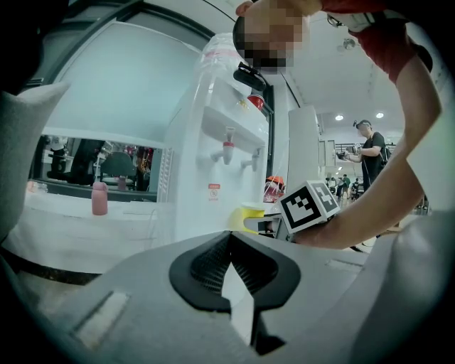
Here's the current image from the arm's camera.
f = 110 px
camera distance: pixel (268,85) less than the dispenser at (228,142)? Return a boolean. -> False
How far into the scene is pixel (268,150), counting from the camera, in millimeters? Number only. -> 1630
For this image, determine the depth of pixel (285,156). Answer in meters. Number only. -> 1.449
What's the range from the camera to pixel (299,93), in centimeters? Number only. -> 191.4
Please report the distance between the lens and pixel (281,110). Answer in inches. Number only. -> 61.4
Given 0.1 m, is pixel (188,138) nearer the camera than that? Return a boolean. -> False
